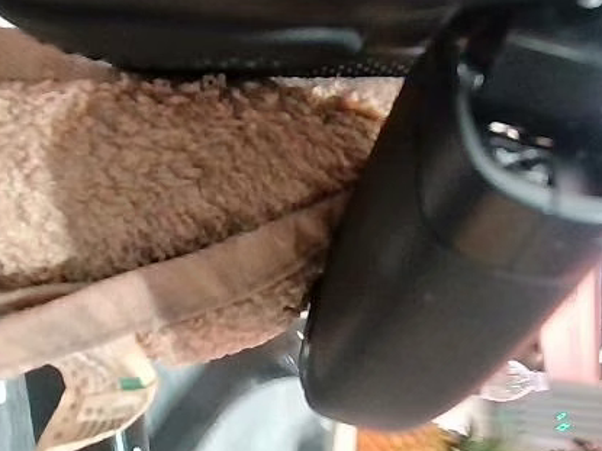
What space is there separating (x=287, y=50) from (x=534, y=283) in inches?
1.92

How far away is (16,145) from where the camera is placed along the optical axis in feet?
0.239

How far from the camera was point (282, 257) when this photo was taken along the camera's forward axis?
71 mm

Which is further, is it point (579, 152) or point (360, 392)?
point (360, 392)

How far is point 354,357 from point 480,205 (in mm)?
35

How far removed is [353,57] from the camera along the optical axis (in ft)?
0.219

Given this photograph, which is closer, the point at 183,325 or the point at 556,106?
the point at 556,106

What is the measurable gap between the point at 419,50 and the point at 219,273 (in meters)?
0.045

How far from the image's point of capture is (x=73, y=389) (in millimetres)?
103

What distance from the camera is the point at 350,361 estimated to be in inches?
2.97

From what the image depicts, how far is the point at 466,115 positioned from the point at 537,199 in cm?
1.3

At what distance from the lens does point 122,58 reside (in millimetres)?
64

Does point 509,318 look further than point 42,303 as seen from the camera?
No

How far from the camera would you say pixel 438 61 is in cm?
5.8

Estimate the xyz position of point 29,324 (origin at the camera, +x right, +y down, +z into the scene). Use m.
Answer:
(-0.054, 0.020, 0.088)

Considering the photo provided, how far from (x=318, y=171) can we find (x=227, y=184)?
1.5 centimetres

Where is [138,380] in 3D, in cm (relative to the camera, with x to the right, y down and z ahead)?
(-3.6, 3.5, 9.9)

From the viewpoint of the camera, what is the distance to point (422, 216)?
0.196 feet

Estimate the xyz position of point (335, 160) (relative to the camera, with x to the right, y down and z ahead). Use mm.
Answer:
(6, -10, 70)

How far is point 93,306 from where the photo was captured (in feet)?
0.272

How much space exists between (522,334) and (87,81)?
81 mm
